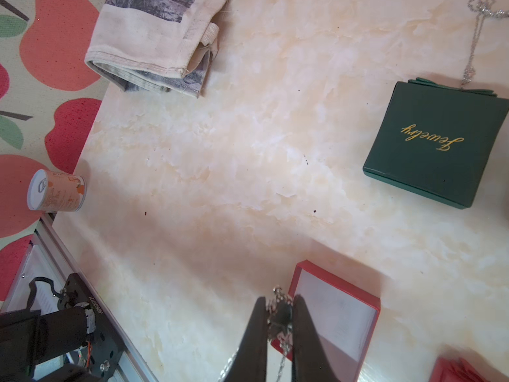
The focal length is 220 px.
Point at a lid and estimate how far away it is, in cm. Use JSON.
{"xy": [37, 189], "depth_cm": 42.1}
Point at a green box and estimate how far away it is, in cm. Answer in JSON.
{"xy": [431, 147], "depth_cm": 18.6}
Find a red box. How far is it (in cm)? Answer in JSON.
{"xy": [344, 309], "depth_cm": 22.1}
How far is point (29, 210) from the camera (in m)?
0.508
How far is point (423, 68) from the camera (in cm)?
23.0
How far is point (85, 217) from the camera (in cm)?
44.9
